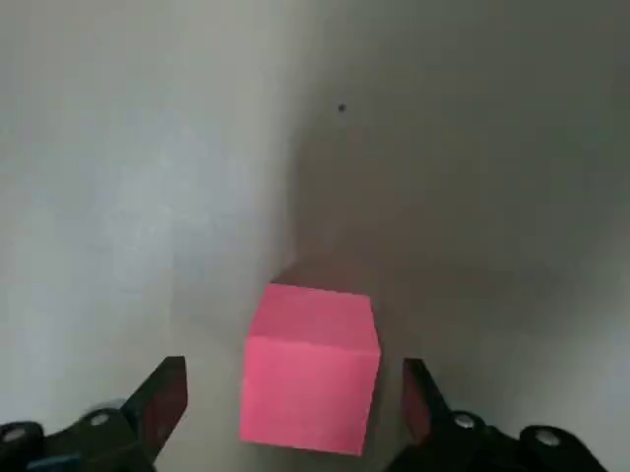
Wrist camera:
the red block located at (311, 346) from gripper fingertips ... 1.3cm
